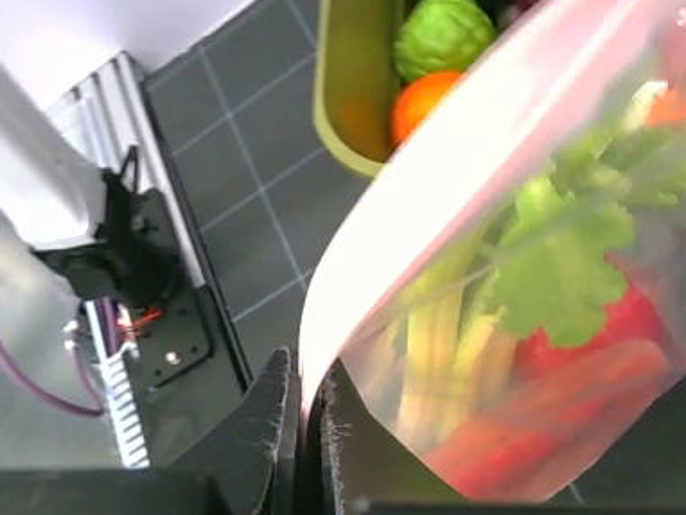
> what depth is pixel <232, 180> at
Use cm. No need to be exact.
66 centimeters.
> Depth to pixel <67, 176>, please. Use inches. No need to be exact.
19 inches.
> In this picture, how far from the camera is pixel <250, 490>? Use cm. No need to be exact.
7 centimeters.
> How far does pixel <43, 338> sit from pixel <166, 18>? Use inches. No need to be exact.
15 inches.
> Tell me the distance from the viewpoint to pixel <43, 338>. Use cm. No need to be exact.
69 centimeters.
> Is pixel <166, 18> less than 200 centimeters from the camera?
Yep.
